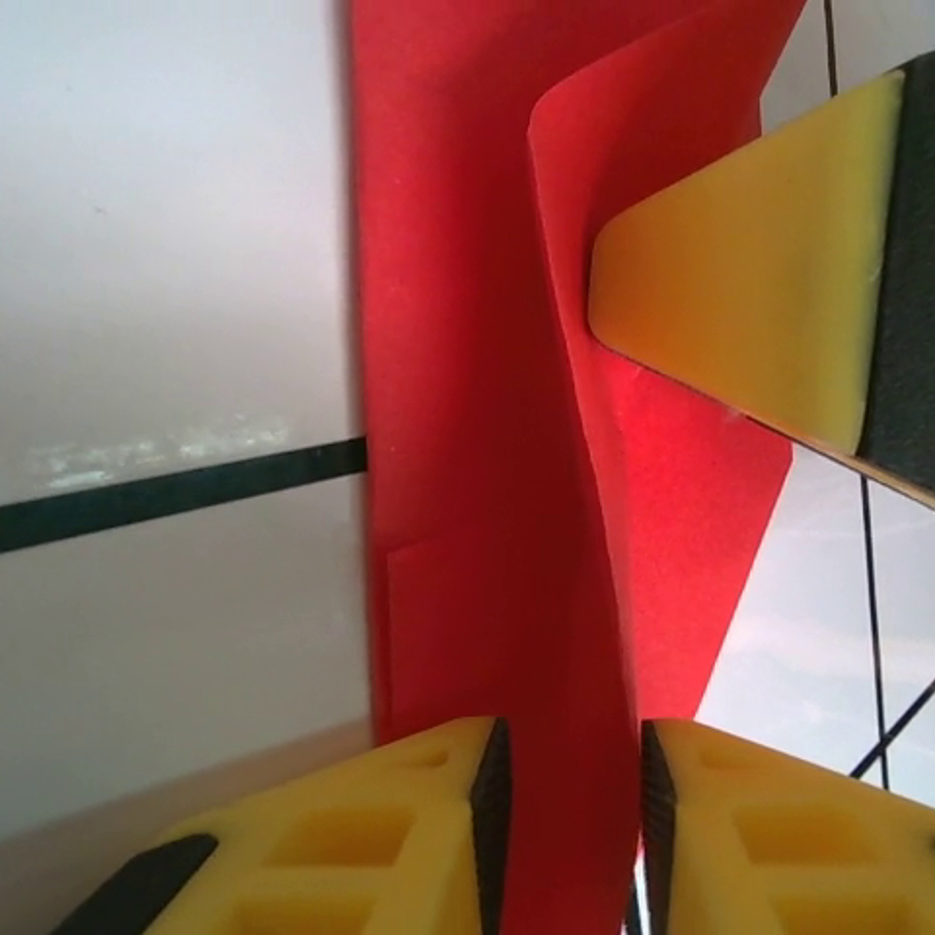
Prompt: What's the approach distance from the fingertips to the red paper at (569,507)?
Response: 2.1 centimeters

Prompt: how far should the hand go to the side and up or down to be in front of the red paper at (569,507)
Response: Left by 0.1 centimeters, up by 2.3 centimeters

